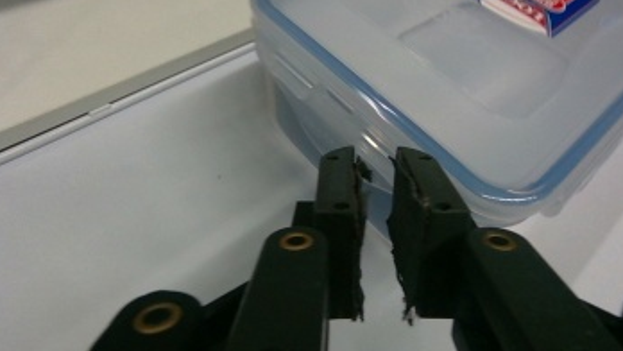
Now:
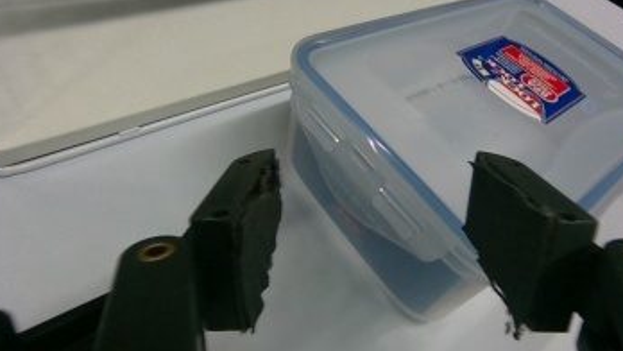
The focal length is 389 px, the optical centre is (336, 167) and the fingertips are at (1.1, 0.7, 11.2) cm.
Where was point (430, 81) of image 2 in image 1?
[415, 5]
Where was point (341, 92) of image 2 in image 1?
[309, 30]
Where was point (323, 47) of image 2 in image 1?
out of view
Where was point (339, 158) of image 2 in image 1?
[314, 105]
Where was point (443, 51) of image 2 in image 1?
out of view
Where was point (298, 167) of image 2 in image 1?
[283, 126]
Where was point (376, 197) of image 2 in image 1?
[359, 144]
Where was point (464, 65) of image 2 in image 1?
out of view
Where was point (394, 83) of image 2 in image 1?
[374, 12]
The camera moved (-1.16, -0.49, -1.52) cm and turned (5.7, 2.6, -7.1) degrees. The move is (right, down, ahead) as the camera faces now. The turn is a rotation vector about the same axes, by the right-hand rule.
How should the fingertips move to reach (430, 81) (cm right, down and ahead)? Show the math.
In image 1: (415, 5)
Lens distortion: small
Corrected for the turn = (415, 5) rotated by (-5.7, -2.6, 7.1) degrees = (411, 59)
Parallax in y = 59 − 81 = -22 px
Pixels from centre = 59 − 167 = -108 px
Depth = (focal length × move down − pixels from centre × move ahead) / parallax = (389 × (-0.49) − (-108) × (-1.52)) / (-22) = (-190.61 − 164.16) / (-22) = -354.77 / (-22) = 16.1 cm
Right of the camera = (x − centre x) × depth / focal length = (430 − 336) × 16.1 / 389 = 3.9 cm
Down from the camera = (y − centre y) × depth / focal length = (81 − 167) × 16.1 / 389 = -3.6 cm
From the fingertips = (right, down, depth) − fingertips = (3.9, -3.6, 16.1) − (1.1, 0.7, 11.2) = (2.8, -4.3, 4.9) cm
Would closing now pinch that exact spot? no
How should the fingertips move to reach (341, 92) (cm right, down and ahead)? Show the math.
In image 1: (309, 30)
Lens distortion: small
Corrected for the turn = (309, 30) rotated by (-5.7, -2.6, 7.1) degrees = (307, 68)
Parallax in x = 307 − 341 = -34 px
Pixels from centre = 307 − 336 = -29 px
Depth = (focal length × move right − pixels from centre × move ahead) / parallax = (389 × (-1.16) − (-29) × (-1.52)) / (-34) = (-451.24 − 44.08) / (-34) = -495.32 / (-34) = 14.6 cm
Right of the camera = (x − centre x) × depth / focal length = (341 − 336) × 14.6 / 389 = 0.2 cm
Down from the camera = (y − centre y) × depth / focal length = (92 − 167) × 14.6 / 389 = -2.8 cm
From the fingertips = (right, down, depth) − fingertips = (0.2, -2.8, 14.6) − (1.1, 0.7, 11.2) = (-0.9, -3.5, 3.4) cm
Would closing now pinch that exact spot? no
